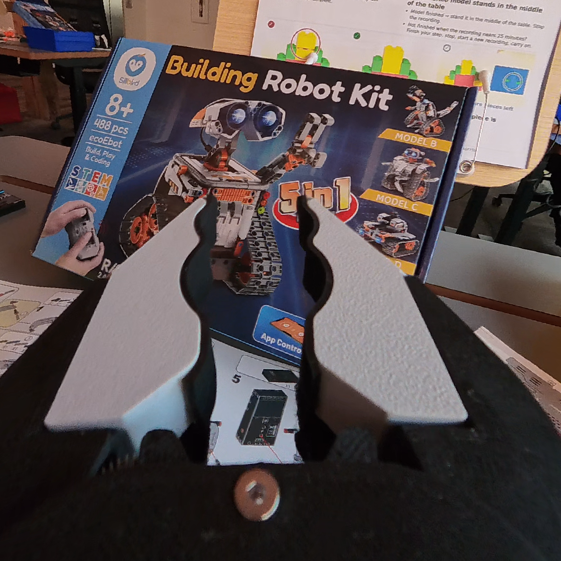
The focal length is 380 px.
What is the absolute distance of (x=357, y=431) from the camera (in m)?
0.065

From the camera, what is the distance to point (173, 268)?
9.5 centimetres

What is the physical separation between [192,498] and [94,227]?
1.024 ft

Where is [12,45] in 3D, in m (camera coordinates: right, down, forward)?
(-1.406, -1.234, 1.774)

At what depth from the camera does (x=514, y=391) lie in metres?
0.073

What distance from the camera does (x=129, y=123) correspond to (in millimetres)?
317

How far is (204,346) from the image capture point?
0.255ft

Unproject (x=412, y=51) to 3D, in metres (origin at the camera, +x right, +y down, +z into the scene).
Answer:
(0.128, -0.225, 0.348)

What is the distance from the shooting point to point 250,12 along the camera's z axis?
35.1cm

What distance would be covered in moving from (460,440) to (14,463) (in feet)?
0.225

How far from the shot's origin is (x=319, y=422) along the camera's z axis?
10.14 inches

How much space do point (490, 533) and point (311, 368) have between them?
3.4cm

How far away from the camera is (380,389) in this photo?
7.2cm

